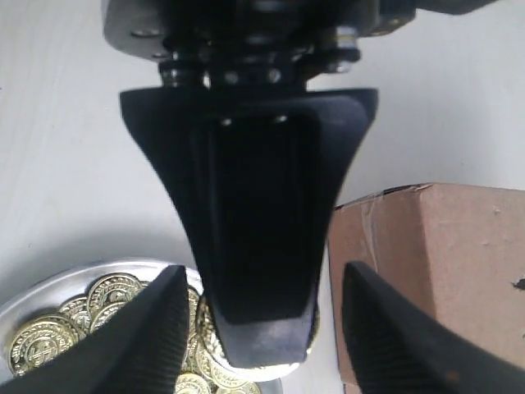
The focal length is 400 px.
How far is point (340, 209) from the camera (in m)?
0.32
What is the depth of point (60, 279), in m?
0.24
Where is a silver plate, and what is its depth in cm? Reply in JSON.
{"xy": [47, 295], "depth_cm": 23.6}
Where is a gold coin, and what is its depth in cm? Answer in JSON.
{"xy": [116, 287], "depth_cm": 25.2}
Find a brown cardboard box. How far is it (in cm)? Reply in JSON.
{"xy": [445, 244], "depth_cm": 24.5}
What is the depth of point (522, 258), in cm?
27.2
